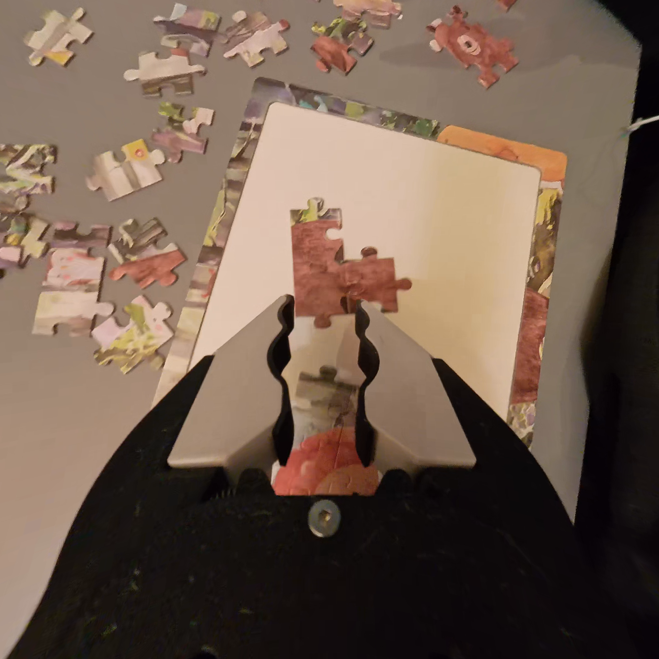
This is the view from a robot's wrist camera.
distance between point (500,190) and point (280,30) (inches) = 7.3
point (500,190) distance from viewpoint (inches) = 7.2
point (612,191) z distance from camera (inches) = 7.4
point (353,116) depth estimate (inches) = 7.3
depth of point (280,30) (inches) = 7.5
